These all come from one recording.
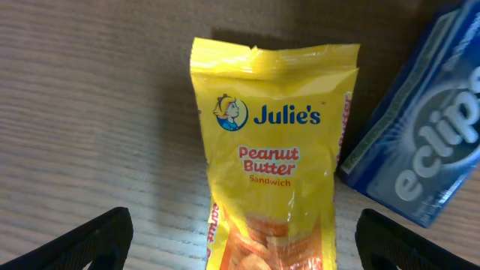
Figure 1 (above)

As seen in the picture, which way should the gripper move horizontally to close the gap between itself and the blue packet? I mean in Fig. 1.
Right

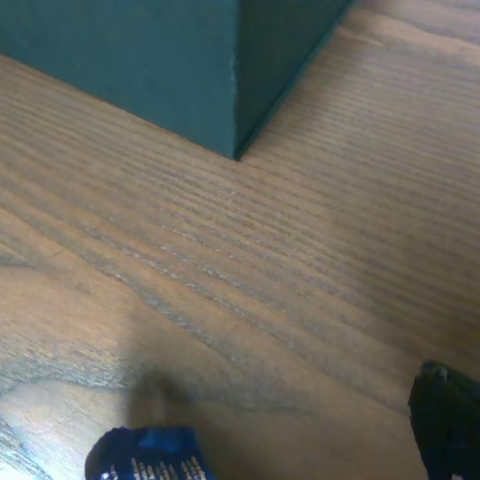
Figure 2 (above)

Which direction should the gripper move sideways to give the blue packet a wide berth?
Right

